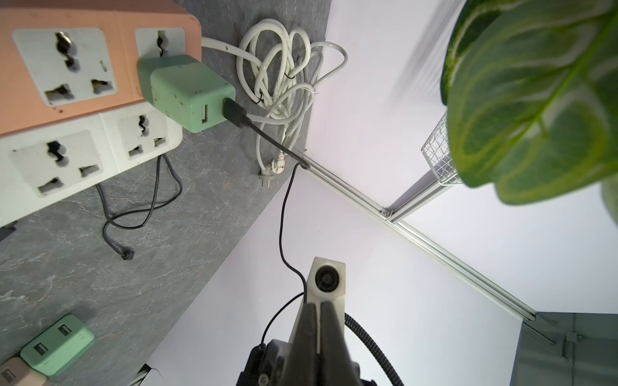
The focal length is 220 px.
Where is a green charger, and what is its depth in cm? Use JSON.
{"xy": [187, 90], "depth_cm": 13.2}
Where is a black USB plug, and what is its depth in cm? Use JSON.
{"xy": [234, 112], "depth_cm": 15.1}
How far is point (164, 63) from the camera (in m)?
0.14
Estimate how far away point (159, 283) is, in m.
0.36
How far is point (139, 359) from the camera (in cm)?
46.3
